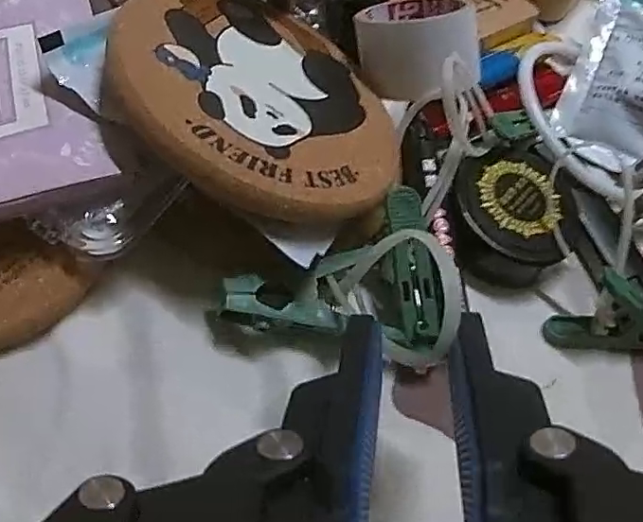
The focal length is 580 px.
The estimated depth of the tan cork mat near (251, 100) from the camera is 15.5 cm.
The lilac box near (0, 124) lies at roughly 14.2 cm from the camera.
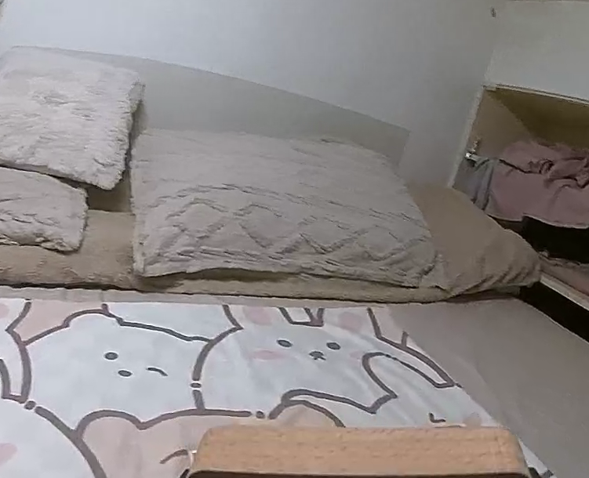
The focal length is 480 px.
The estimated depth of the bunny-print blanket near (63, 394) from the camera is 49.6 cm.
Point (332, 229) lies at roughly 101.9 cm from the camera.
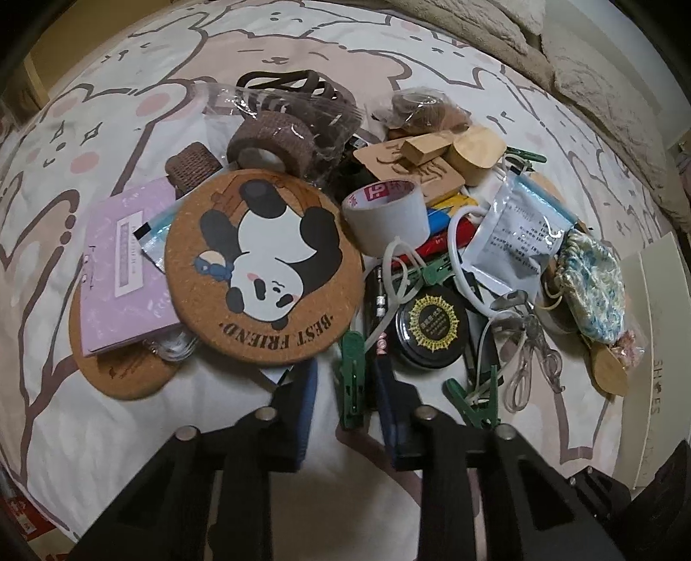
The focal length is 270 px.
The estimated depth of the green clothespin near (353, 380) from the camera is 12.4 cm.
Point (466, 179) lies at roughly 18.7 cm from the camera.
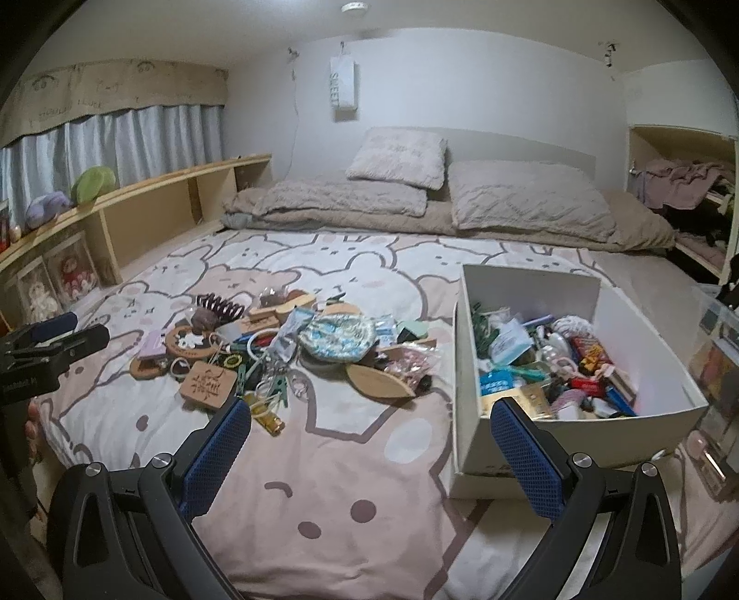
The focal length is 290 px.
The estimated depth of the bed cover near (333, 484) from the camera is 24.4 cm.
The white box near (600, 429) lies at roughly 14.9 cm from the camera.
